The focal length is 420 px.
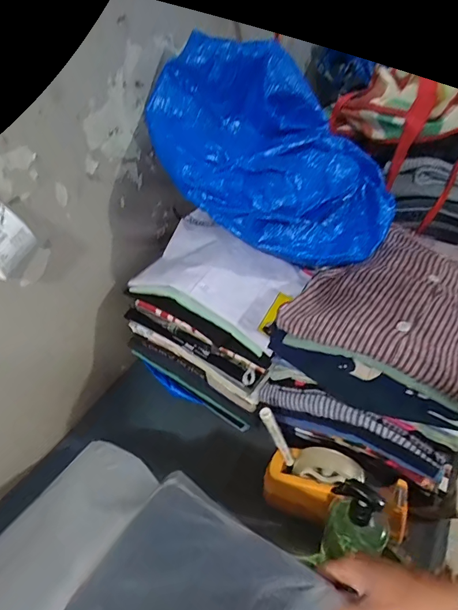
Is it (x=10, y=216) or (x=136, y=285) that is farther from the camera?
(x=136, y=285)

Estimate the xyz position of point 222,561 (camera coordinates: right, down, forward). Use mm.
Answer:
(-6, 228, 372)

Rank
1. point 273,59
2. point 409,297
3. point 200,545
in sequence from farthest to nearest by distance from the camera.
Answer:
point 273,59 > point 409,297 > point 200,545

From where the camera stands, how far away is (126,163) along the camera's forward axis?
25.41 inches

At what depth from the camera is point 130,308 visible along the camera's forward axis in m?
0.73

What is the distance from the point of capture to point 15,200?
49.6 cm

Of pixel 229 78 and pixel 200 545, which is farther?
pixel 229 78

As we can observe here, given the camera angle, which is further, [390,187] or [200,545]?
[390,187]

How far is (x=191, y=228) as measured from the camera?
0.77m

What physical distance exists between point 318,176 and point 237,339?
0.26 meters

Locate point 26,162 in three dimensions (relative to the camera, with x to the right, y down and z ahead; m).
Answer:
(-0.237, -0.167, 0.490)

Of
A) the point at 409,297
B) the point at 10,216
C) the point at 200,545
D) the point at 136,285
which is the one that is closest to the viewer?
the point at 200,545

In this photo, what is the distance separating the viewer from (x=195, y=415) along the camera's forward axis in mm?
760

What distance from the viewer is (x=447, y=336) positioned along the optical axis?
0.49 metres

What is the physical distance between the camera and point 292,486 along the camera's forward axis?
1.942 ft

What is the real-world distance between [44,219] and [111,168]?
135 millimetres

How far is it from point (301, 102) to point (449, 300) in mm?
350

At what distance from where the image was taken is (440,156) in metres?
0.70

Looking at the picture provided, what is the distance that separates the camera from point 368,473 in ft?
1.93

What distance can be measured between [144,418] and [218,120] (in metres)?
0.53

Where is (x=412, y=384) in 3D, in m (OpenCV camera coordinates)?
(0.218, 0.095, 0.497)

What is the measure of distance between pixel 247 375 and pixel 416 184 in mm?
477

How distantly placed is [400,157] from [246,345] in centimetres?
40.5
